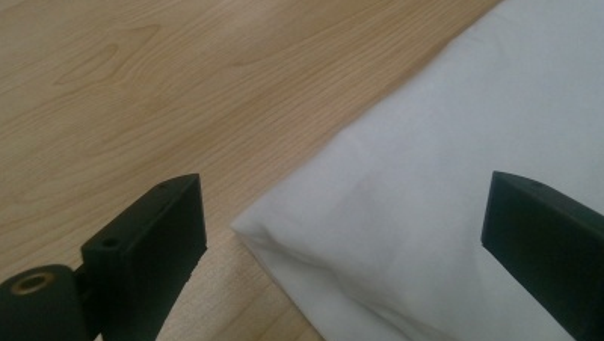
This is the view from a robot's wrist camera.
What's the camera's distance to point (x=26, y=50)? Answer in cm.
17.7cm.
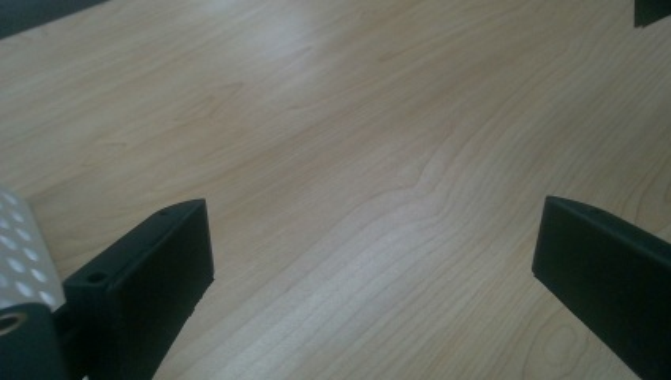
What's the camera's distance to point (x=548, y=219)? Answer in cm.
8.6cm.
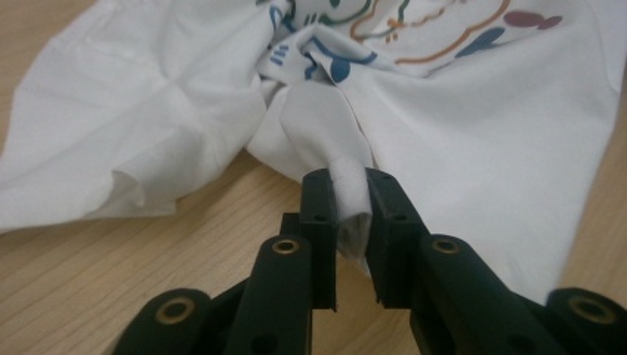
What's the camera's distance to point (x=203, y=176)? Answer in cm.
14.7cm.
